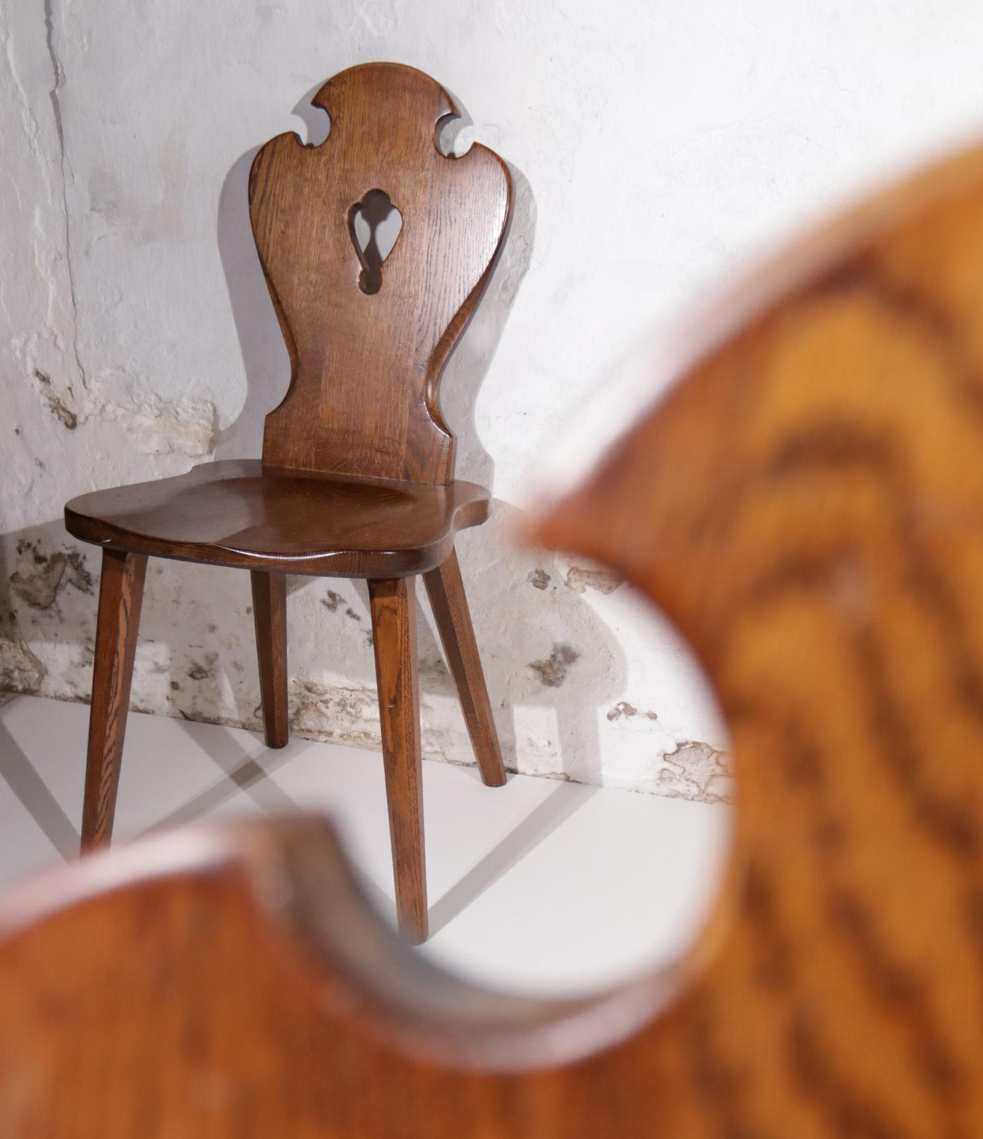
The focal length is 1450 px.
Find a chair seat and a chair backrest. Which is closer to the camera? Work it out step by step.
Chair seat: pixel (284, 521), depth ~ 137.7 cm
Chair backrest: pixel (359, 296), depth ~ 158.8 cm
Compare the depths: 137.7 < 158.8
Answer: chair seat
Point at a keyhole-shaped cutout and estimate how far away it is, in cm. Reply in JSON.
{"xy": [374, 236], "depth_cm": 163.3}
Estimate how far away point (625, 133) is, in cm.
154.4
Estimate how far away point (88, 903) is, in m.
0.653
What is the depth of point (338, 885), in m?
0.659
